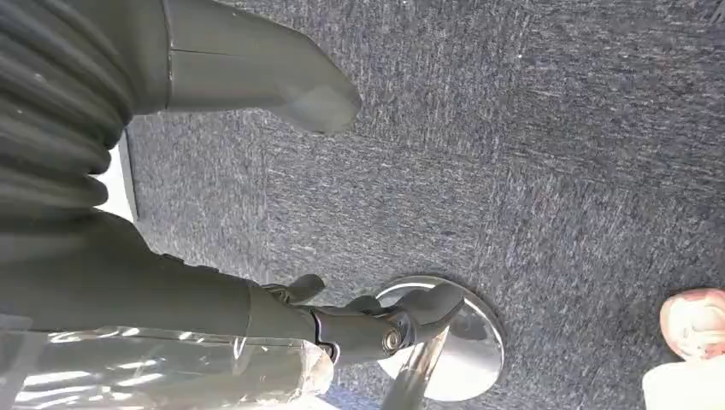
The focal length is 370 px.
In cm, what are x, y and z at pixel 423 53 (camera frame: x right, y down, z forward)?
(10.7, -27.5, 65.9)

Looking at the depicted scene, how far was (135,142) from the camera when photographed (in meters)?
1.079

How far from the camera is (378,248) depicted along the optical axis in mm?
858

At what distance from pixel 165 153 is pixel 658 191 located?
1139 mm

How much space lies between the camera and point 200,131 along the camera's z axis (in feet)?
3.135

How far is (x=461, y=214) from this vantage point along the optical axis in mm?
743

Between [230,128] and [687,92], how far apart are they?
884 mm

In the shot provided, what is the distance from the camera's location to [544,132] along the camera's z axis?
0.626 meters

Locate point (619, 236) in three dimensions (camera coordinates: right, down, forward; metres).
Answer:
(0.444, 0.050, 0.636)

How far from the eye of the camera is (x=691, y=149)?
1.809 ft

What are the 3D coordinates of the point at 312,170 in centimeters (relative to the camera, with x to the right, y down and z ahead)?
(-11.7, -8.5, 85.2)

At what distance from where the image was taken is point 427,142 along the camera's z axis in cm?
71.7

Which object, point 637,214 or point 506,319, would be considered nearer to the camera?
point 637,214

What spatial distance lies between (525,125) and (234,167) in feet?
2.258

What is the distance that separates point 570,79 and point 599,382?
1.990ft

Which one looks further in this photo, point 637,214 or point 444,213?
point 444,213

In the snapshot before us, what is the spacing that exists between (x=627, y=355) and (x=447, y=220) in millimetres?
429

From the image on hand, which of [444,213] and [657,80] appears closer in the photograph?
[657,80]

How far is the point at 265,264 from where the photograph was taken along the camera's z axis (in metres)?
1.040

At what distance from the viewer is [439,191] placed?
74.5cm

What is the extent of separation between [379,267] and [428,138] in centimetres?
33.3
